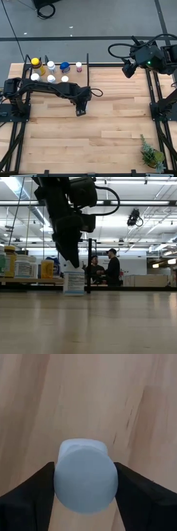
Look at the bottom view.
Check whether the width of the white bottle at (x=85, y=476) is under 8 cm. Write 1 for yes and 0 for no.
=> 1
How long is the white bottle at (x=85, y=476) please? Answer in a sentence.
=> From one end to the other, the white bottle at (x=85, y=476) is roughly 5.1 cm.
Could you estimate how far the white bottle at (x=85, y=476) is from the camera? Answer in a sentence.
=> From the look of it, the white bottle at (x=85, y=476) is 9.3 cm from the camera.
